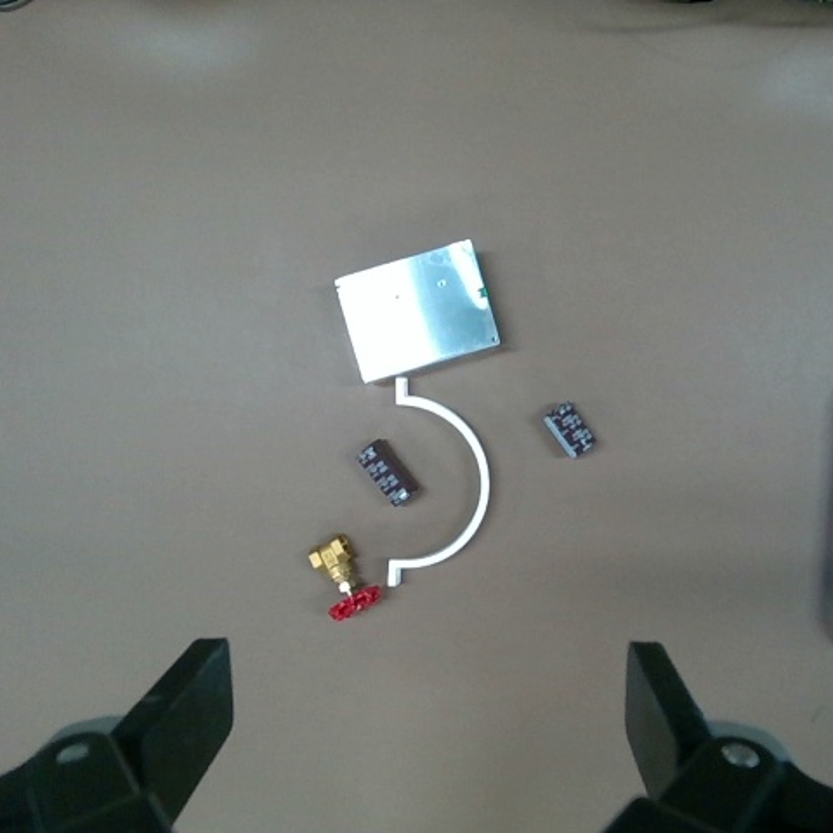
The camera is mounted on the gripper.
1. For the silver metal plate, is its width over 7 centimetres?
Yes
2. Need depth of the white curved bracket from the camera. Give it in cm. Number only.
63.2
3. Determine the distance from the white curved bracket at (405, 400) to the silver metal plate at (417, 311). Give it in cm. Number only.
8.3
